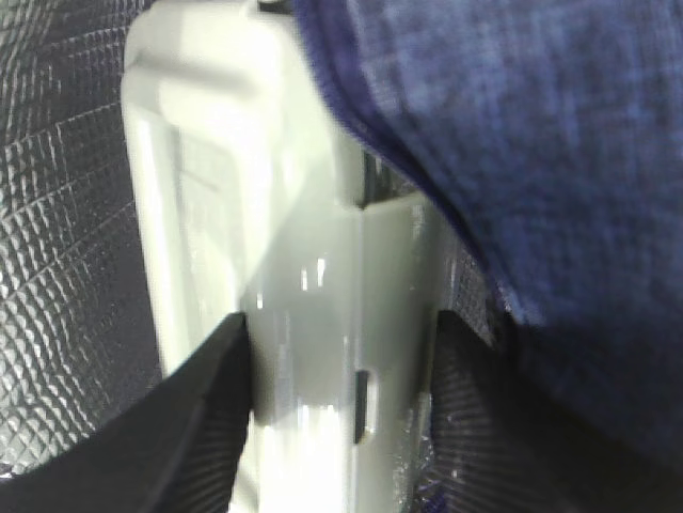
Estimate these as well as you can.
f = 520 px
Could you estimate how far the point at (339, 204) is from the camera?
0.09 meters
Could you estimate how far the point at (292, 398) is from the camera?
0.11 meters
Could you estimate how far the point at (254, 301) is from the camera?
0.10 meters
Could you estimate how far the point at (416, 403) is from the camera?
0.11 meters
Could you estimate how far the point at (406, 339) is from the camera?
0.10 meters
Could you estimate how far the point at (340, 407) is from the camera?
0.10 meters
